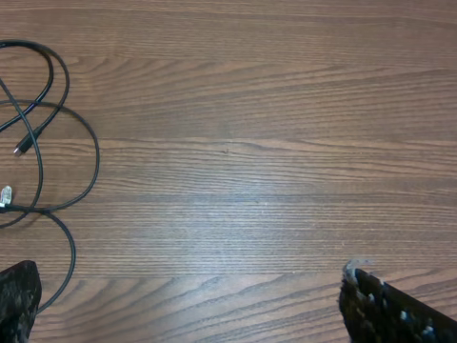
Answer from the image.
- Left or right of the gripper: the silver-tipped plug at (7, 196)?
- left
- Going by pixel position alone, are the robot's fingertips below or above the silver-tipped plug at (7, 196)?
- below
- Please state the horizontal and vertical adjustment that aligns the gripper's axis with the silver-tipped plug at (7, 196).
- left: 20.0 cm; down: 9.5 cm
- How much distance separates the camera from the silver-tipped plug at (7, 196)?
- approximately 32.8 cm
